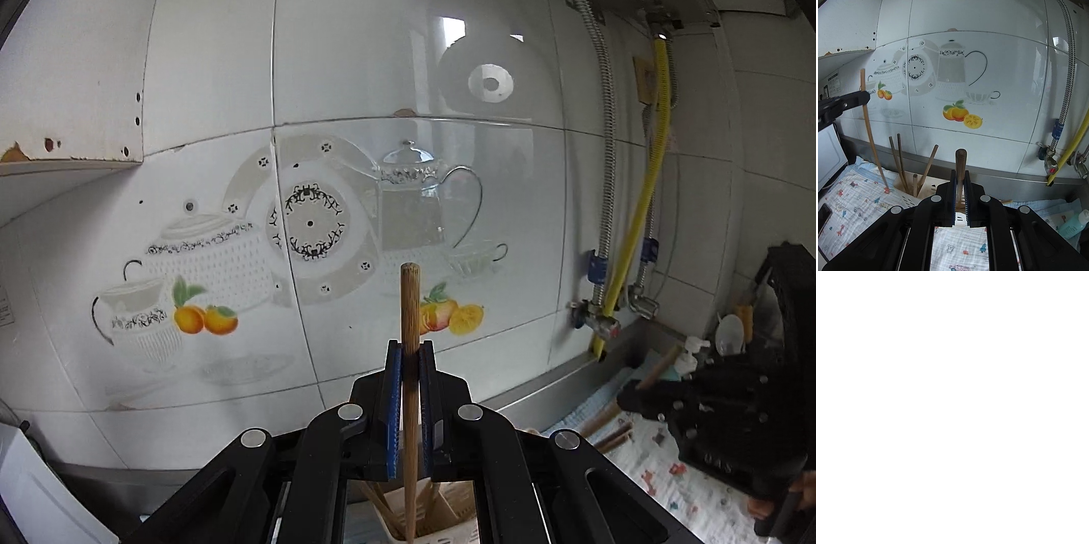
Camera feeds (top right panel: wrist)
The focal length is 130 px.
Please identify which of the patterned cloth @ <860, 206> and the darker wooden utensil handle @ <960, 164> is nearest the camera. The darker wooden utensil handle.
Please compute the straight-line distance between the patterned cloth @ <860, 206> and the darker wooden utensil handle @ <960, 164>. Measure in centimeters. 46.1 centimeters.
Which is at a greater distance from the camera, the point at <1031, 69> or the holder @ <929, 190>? The holder @ <929, 190>.
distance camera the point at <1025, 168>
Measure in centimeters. 33.0 centimeters.
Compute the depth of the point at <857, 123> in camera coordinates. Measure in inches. 17.4 inches.
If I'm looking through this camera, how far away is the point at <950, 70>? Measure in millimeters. 263 millimeters.
